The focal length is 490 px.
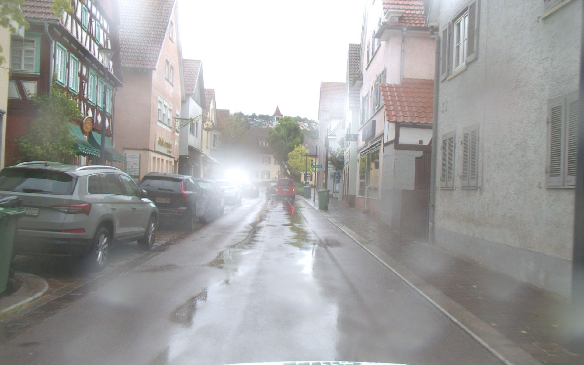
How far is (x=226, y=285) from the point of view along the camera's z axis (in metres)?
7.32

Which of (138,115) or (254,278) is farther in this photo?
(138,115)

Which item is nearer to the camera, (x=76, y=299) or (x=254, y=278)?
(x=76, y=299)

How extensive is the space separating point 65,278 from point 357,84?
2440 cm

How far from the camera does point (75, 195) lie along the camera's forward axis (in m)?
7.42

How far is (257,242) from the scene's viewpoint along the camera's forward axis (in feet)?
41.5

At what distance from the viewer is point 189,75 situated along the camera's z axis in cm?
4036

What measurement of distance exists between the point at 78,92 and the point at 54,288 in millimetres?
14042

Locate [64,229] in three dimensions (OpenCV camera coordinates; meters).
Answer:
(-3.44, 0.70, 7.26)

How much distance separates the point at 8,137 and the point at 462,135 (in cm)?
1361

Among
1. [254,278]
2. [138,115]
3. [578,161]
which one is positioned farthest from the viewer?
[138,115]

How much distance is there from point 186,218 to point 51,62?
6.92 meters

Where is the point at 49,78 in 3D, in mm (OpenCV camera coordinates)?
(-8015, -3142, 15932)

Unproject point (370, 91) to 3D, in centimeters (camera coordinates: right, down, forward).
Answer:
(388, -441, 2567)

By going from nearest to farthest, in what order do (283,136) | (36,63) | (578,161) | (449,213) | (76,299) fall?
(578,161) → (76,299) → (449,213) → (36,63) → (283,136)

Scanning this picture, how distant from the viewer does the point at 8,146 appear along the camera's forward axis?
617 inches

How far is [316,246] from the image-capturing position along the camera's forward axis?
11.7 metres

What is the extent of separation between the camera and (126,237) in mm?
9194

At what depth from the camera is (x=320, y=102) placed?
7833cm

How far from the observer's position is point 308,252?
429 inches

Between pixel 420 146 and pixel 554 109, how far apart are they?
33.3ft

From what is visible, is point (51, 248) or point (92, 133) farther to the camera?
point (92, 133)

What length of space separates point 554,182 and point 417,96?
11.9m
